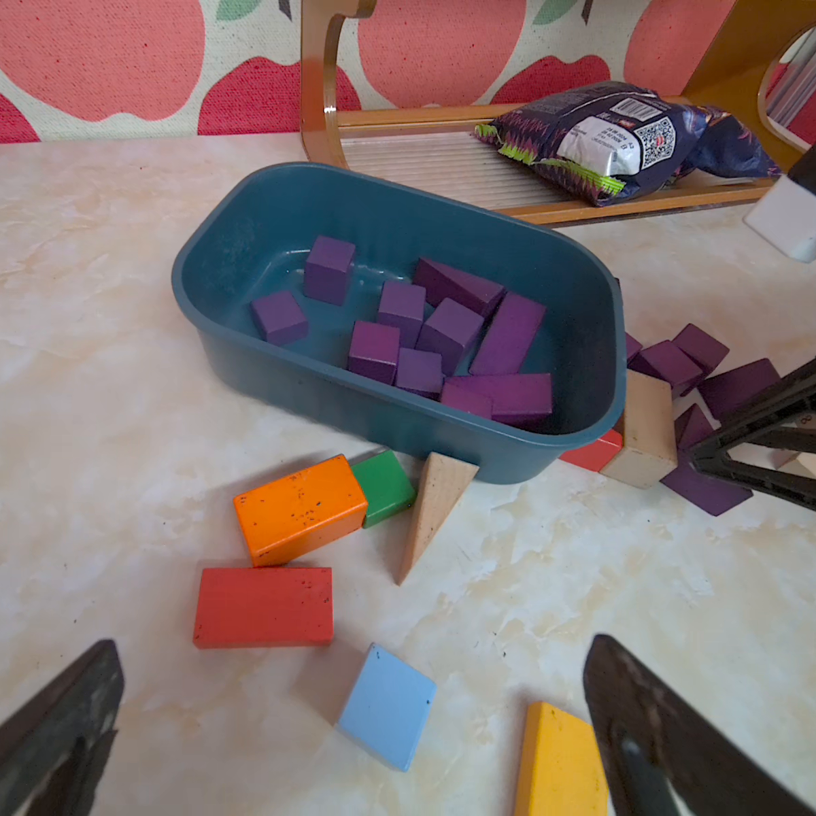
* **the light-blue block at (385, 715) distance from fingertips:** 0.100 meters
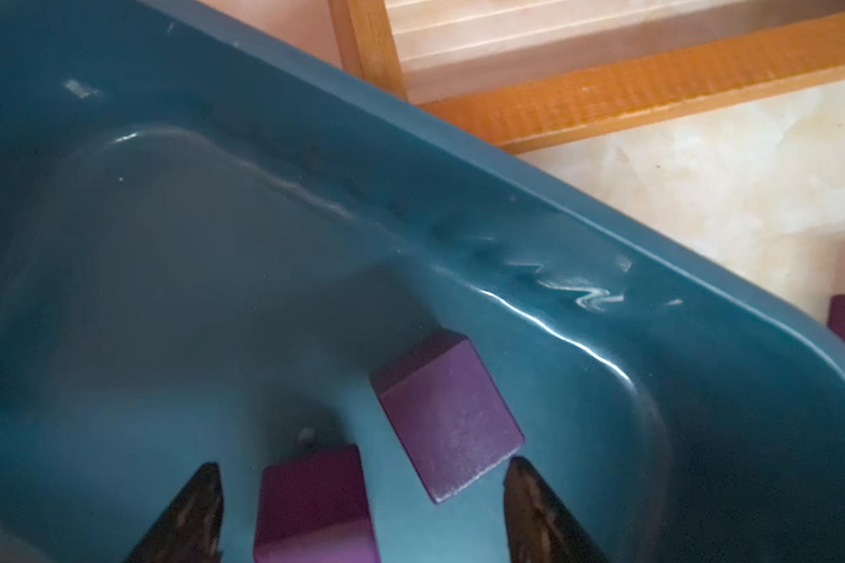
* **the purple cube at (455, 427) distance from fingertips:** 0.037 meters
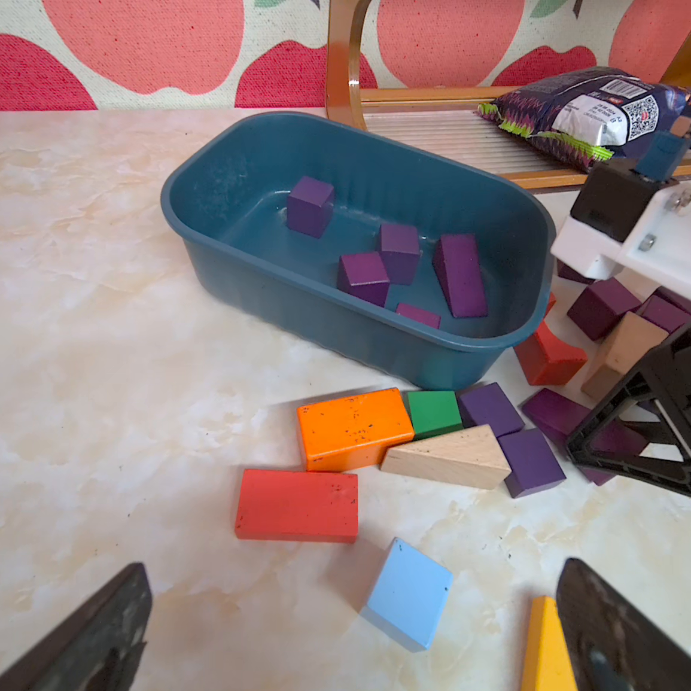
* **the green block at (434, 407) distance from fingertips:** 0.154 meters
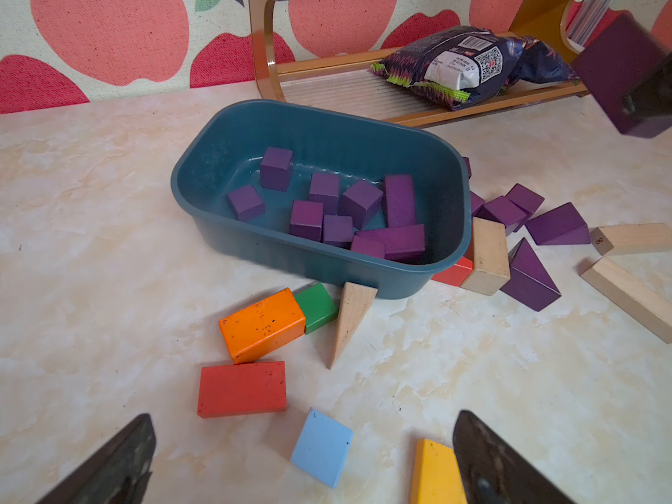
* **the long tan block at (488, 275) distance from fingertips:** 0.223 meters
